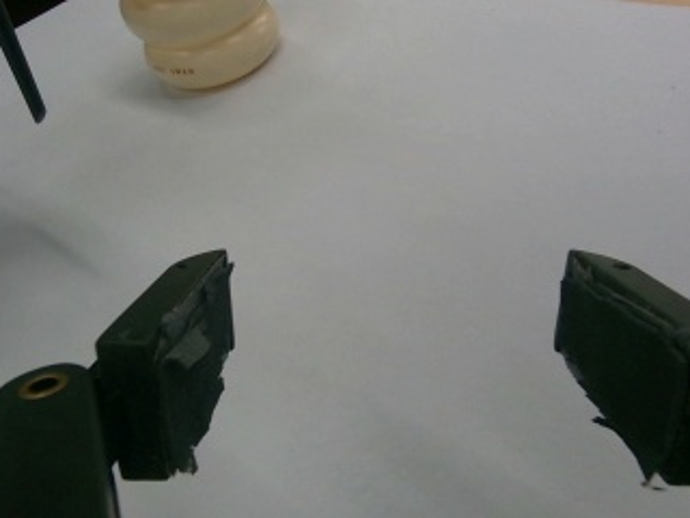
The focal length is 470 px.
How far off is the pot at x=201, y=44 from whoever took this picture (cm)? 31 centimetres.
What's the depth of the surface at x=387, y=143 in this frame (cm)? 27 centimetres.
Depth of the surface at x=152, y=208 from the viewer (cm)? 27 centimetres.
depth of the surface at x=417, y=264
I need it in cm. 21 centimetres.
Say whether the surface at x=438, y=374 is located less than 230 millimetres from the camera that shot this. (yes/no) Yes.
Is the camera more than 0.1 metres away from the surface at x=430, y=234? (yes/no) Yes.
